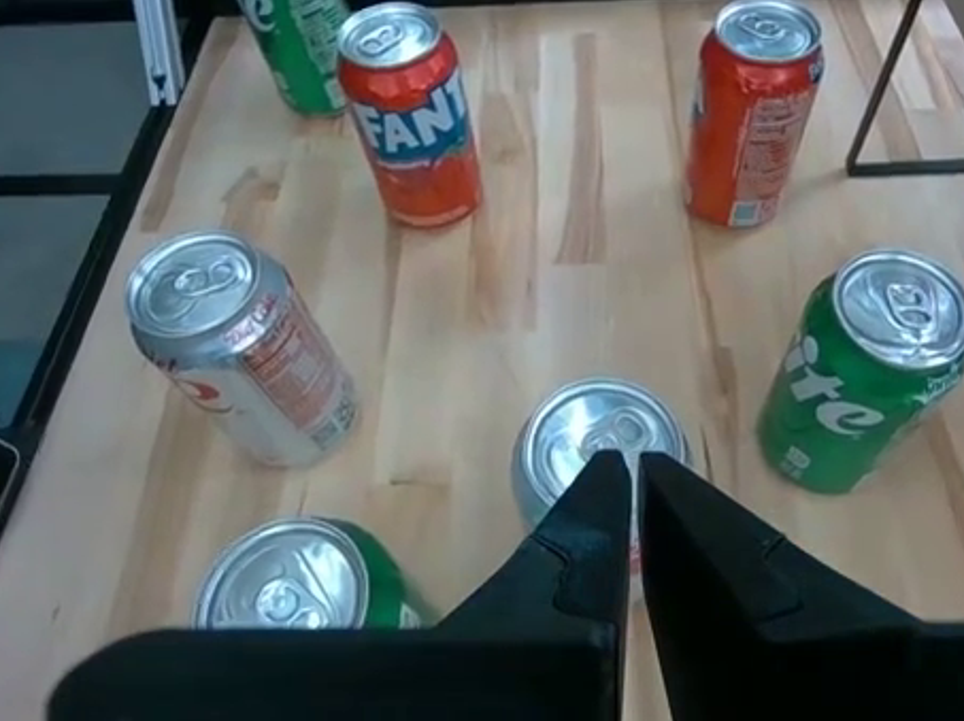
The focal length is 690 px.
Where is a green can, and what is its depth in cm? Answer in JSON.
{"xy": [877, 354], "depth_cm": 25.1}
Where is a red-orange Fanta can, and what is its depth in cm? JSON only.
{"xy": [760, 73], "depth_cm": 34.4}
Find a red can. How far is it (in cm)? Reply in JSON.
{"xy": [401, 79], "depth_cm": 35.4}
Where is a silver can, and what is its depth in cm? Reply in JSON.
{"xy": [226, 330], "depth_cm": 27.4}
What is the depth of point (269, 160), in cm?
48.9
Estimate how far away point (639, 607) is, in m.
0.33
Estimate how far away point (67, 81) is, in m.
1.94
